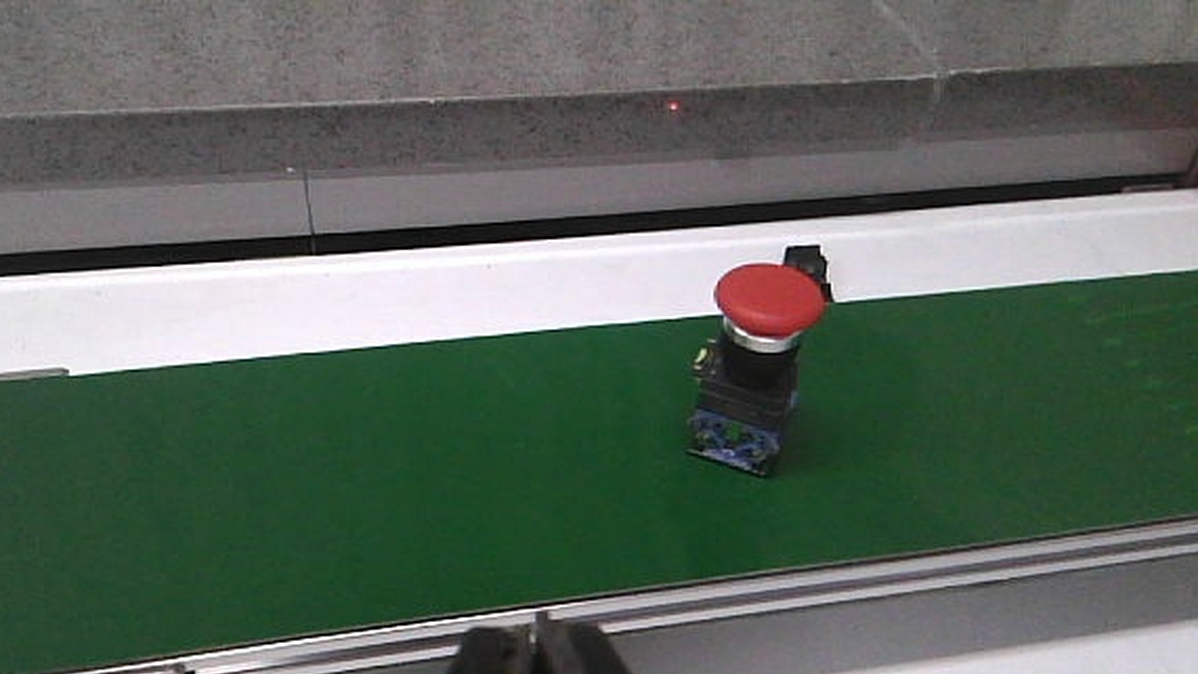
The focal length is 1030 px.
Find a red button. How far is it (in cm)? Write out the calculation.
Location: (766, 299)
Endpoints: (716, 301), (825, 301)
Size in pixels = 825 - 716 = 109 px
Actual size ≈ 3.7 cm
Distance = focal length * actual size / size in pixels = 1030 * 3.7 / 109 = 35.0 cm
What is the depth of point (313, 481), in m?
0.39
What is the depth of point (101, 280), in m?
0.59
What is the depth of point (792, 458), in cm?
40.5
